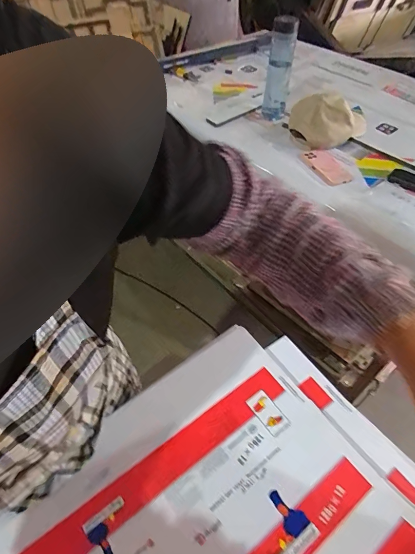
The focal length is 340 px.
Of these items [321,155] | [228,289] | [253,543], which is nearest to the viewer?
[253,543]

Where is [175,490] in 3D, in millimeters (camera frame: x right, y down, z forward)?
(-42, 281, 454)

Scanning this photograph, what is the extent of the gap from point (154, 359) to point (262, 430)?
3.934 ft

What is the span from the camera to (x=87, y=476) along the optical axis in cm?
46.0

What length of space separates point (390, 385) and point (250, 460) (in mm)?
1083

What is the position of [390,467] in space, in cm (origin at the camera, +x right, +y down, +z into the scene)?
(26.1, 27.1, 49.1)

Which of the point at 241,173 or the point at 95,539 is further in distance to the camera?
the point at 95,539

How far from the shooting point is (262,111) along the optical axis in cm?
123.3

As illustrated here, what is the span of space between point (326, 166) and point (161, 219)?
83.9 cm

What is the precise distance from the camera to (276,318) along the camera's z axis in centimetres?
153.0

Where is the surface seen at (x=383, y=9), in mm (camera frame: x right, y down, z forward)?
(1075, -1631, 2104)

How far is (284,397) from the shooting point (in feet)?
1.736

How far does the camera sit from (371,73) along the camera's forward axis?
1.440 meters

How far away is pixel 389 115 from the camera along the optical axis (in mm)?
1237

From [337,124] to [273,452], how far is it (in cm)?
91.7

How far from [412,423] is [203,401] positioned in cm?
114.3

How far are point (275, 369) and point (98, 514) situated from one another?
316 mm

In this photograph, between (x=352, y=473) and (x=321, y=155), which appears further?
(x=321, y=155)

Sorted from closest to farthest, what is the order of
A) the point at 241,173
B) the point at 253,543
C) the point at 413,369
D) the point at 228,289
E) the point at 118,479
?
the point at 413,369, the point at 241,173, the point at 253,543, the point at 118,479, the point at 228,289

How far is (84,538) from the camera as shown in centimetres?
41.9

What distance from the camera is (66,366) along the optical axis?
0.815ft

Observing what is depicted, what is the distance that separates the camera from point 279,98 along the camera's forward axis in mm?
1176

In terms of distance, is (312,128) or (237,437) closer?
(237,437)
